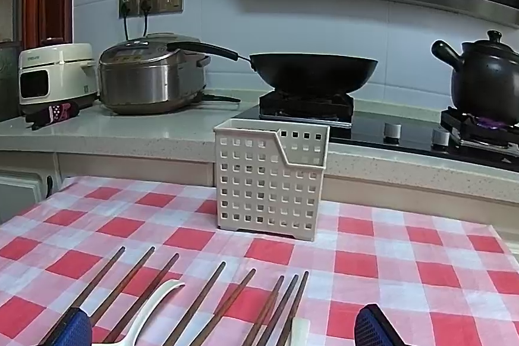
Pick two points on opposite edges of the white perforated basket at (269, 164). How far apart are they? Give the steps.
True size ≈ 14.4 cm
Edge pixels: (215, 174), (322, 183)
Apparent size = sqrt((322 - 215)^2 + (183 - 174)^2) = 107 px
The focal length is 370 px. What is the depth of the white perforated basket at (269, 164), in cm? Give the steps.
Distance from the camera = focal length * true size / apparent size = 370 * 14.4 / 107 = 49.8 cm
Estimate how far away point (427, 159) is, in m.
0.560
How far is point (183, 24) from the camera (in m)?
1.133
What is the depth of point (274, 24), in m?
1.051
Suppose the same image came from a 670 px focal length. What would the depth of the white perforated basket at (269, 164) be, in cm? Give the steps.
Distance from the camera = focal length * true size / apparent size = 670 * 14.4 / 107 = 90.2 cm
